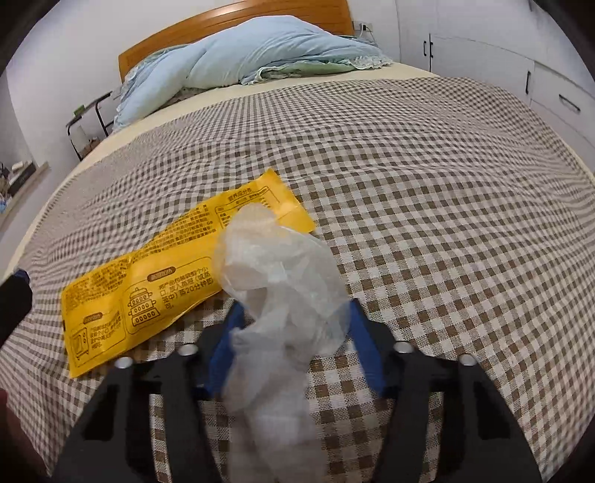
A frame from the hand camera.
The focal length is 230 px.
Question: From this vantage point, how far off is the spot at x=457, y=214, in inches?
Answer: Close to 5.6in.

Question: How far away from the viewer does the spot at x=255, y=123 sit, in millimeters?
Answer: About 322mm.

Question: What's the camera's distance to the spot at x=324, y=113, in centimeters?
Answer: 30.4cm or so.

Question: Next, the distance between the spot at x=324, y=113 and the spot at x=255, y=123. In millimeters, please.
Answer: Best guess: 109mm.

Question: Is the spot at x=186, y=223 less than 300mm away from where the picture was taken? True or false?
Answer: True

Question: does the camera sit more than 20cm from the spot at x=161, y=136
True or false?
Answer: True

